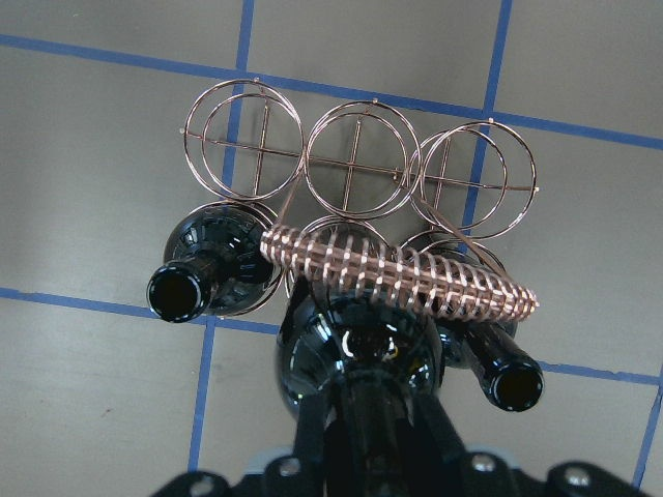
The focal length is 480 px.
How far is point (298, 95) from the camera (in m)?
0.449
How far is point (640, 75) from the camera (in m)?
0.456
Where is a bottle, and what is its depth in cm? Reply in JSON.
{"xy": [214, 271], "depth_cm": 24.3}
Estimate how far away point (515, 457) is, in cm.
51.0
